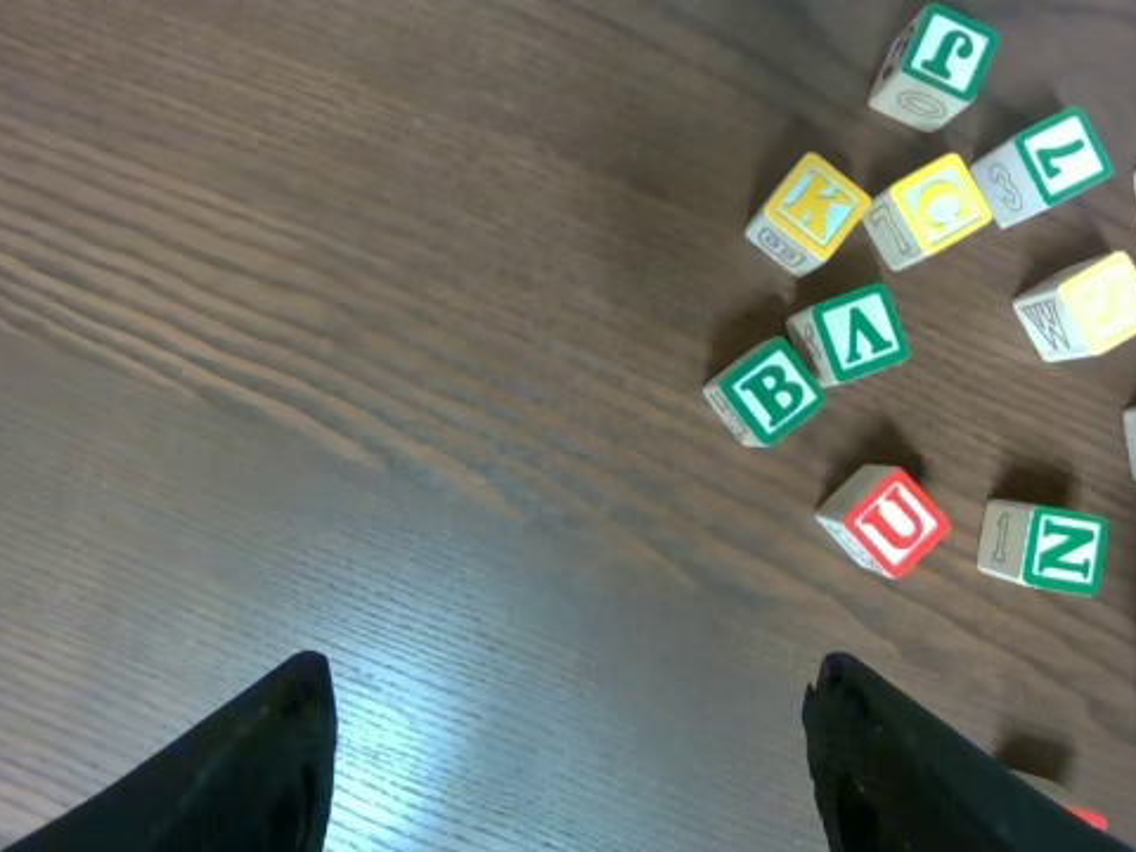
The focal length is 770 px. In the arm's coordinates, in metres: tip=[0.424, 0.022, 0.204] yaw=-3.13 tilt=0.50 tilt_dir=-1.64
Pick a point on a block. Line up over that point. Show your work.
Block: pixel (810, 214)
Going straight down, the gripper lands at: (539, 536)
Error right in the image ≈ 0.096 m
Error up in the image ≈ 0.121 m
Image right, in the arm's axes = (cos(yaw), sin(yaw)) = (cos(-3.13), sin(-3.13)) = (-1.000, -0.012)
Image up, in the arm's axes = (-sin(yaw), cos(yaw)) = (0.012, -1.000)
Move = error right × image right + error up × image up = 0.096 × (-1.000, -0.012) + 0.121 × (0.012, -1.000) = (-0.095, -0.122) m
New position = tip + move = (0.424, 0.022) + (-0.095, -0.122) = (0.329, -0.100) m
Distance to move = √((-0.095)² + (-0.122)²) = 0.155 m
Lined up before the move (within 0.02 m)? 0.155 ≥ 0.02, so no
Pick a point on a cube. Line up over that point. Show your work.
Cube: pixel (931, 74)
Going straight down, the gripper lands at: (539, 536)
Error right in the image ≈ 0.142 m
Error up in the image ≈ 0.174 m
Image right, in the arm's axes = (cos(yaw), sin(yaw)) = (cos(-3.13), sin(-3.13)) = (-1.000, -0.012)
Image up, in the arm's axes = (-sin(yaw), cos(yaw)) = (0.012, -1.000)
Move = error right × image right + error up × image up = 0.142 × (-1.000, -0.012) + 0.174 × (0.012, -1.000) = (-0.140, -0.176) m
New position = tip + move = (0.424, 0.022) + (-0.140, -0.176) = (0.284, -0.154) m
Distance to move = √((-0.140)² + (-0.176)²) = 0.225 m
Lined up before the move (within 0.02 m)? 0.225 ≥ 0.02, so no
